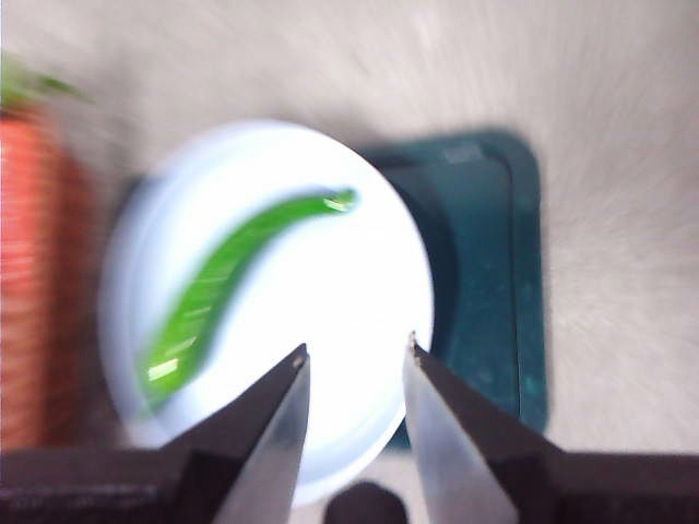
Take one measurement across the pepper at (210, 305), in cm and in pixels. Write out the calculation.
True span ≈ 14.7 cm
Edge pixels: (142, 380), (313, 194)
Span in pixels = √((313 − 142)² + (380 − 194)²) = 253 px
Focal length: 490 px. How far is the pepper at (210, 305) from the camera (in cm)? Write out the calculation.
Depth = focal length × true span ÷ span in pixels = 490 × 14.7 ÷ 253 = 28.5 cm
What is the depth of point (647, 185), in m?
0.22
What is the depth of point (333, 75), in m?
0.28
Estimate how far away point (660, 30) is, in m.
0.22
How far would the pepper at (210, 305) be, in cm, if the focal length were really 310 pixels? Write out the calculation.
Depth = focal length × true span ÷ span in pixels = 310 × 14.7 ÷ 253 = 18.0 cm
